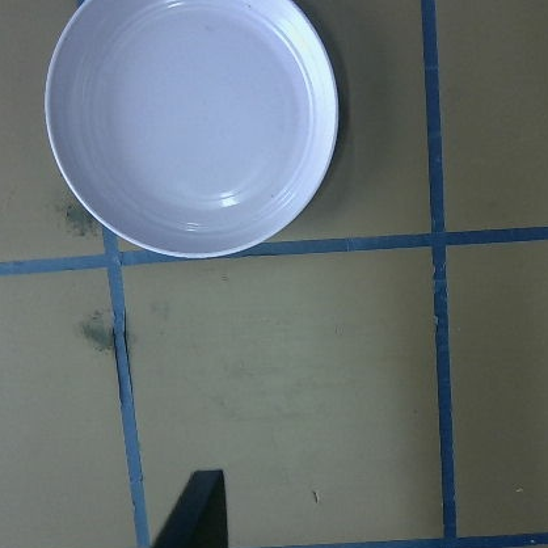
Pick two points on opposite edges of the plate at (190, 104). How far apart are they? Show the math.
Real span ~ 19.8 cm
Opposite edges: (45, 106), (337, 106)
Span in the image = 337 - 45 = 292 px
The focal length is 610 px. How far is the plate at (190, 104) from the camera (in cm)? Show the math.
Depth = focal length * real span / span in the image = 610 * 19.8 / 292 = 41.4 cm
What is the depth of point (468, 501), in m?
0.465
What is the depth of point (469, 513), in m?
0.467
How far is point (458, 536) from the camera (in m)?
0.469
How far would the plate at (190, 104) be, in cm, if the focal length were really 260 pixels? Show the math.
Depth = focal length * real span / span in the image = 260 * 19.8 / 292 = 17.6 cm
